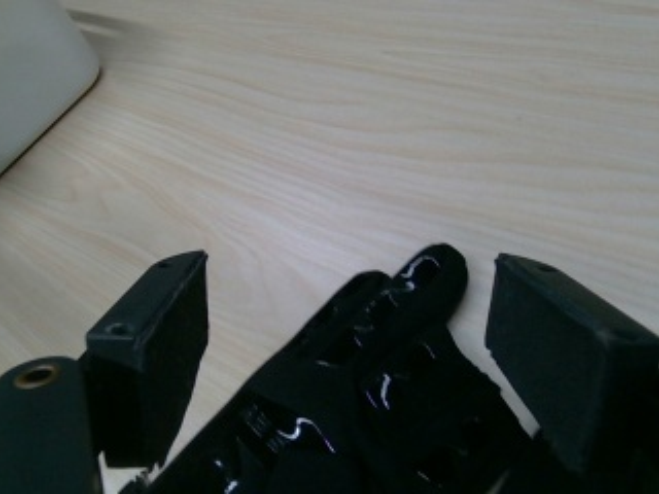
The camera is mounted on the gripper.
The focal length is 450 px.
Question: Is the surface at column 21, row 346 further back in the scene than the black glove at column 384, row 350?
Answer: Yep.

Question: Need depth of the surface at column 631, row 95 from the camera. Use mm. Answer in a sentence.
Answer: The surface at column 631, row 95 lies at roughly 234 millimetres from the camera.

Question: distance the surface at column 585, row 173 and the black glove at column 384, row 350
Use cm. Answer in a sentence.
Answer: The surface at column 585, row 173 and the black glove at column 384, row 350 are 13 centimetres apart.

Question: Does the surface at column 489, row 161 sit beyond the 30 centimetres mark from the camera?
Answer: Nope.

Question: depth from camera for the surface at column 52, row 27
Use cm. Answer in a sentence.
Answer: From where the picture was taken, the surface at column 52, row 27 is about 32 centimetres away.

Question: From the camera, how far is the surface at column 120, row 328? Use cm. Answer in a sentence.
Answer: In camera coordinates, the surface at column 120, row 328 has a depth of 7 centimetres.

